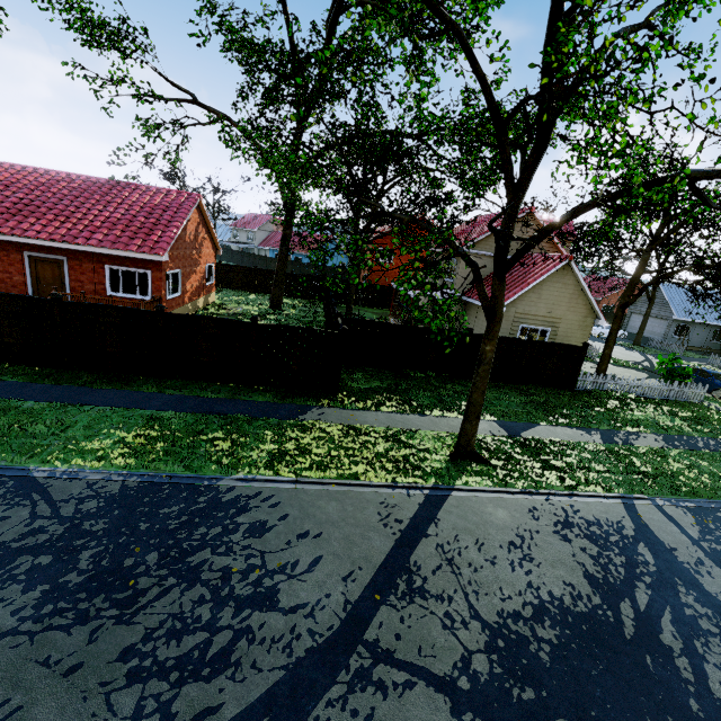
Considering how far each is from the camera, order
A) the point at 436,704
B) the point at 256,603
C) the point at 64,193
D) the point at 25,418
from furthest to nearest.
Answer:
the point at 64,193 → the point at 25,418 → the point at 256,603 → the point at 436,704

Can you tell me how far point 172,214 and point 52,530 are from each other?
56.0 ft

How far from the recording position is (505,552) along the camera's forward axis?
291 inches

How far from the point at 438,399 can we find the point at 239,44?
25.2m

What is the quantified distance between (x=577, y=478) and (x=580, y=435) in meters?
3.44

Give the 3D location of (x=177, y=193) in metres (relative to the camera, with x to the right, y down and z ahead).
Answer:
(-10.48, -9.58, 20.64)

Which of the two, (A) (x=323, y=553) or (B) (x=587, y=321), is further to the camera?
(B) (x=587, y=321)

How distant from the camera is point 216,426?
10.3m

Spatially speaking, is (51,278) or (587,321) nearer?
(51,278)

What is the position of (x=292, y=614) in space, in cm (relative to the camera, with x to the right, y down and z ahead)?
(-104, 389, 552)

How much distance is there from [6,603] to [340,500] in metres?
5.52

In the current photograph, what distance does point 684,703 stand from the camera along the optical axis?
512 centimetres

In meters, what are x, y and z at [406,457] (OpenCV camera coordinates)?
(1.28, 2.74, 10.12)

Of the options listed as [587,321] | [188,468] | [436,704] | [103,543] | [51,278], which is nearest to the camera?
[436,704]

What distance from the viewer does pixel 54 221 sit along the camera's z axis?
16.7 meters

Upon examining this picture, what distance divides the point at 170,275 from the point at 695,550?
2209 cm

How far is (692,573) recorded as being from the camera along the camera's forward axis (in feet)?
24.8

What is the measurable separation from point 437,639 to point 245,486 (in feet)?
16.1

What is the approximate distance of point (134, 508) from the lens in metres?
7.10

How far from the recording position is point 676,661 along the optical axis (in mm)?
5684

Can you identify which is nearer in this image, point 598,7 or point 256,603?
point 256,603

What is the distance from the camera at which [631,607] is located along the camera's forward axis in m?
6.53

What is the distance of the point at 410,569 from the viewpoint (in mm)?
6648
